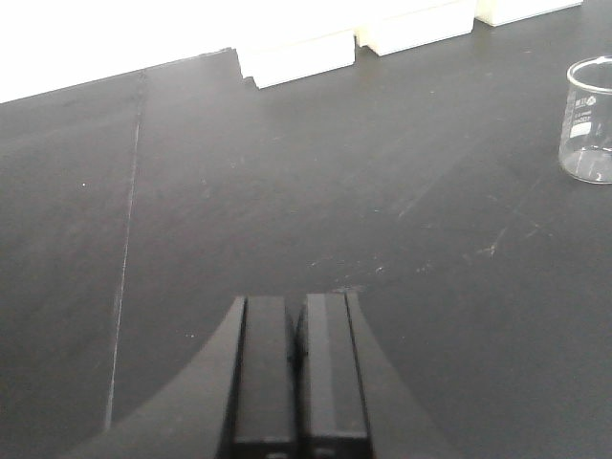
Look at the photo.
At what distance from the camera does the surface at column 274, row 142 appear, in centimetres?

47.5cm

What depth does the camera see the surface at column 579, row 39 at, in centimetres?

53.9cm

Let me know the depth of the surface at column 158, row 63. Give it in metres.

0.756m

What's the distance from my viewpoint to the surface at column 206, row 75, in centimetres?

66.8cm

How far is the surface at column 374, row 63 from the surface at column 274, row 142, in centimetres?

20.4cm

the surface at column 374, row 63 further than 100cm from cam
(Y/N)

N

